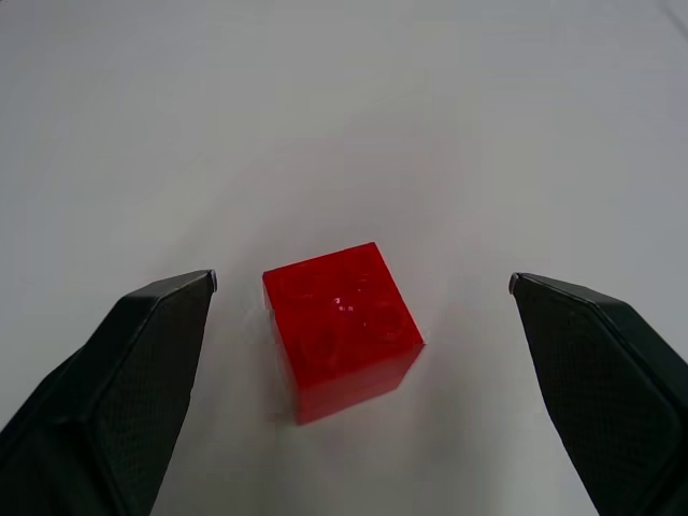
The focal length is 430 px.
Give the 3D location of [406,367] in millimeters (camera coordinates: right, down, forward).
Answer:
(17, 28, 107)

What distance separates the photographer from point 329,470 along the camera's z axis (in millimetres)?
113

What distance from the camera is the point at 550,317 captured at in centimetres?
8.4

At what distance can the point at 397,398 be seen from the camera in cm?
12.1

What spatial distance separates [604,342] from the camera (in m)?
0.067

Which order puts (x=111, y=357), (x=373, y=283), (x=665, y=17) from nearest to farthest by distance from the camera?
1. (x=111, y=357)
2. (x=373, y=283)
3. (x=665, y=17)

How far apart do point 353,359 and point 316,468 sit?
40mm

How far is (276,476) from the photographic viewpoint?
0.110 metres

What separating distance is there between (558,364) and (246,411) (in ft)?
0.260

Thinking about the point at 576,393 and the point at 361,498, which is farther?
the point at 361,498

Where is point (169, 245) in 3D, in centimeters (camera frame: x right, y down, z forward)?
(-5.8, -0.4, 14.5)

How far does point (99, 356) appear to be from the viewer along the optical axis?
0.061 metres

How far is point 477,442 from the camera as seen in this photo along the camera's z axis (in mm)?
110

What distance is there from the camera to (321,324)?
0.322 feet

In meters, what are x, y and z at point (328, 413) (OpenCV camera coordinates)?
(-0.003, 0.043, 0.117)

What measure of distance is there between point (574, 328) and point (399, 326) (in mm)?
37

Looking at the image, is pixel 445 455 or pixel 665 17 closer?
pixel 445 455

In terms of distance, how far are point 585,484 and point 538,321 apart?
0.031m

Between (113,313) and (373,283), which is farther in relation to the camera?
(373,283)

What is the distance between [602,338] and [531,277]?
28mm

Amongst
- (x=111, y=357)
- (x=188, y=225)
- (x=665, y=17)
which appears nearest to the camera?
(x=111, y=357)

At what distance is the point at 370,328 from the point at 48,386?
0.062 metres

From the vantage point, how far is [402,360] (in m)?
0.100
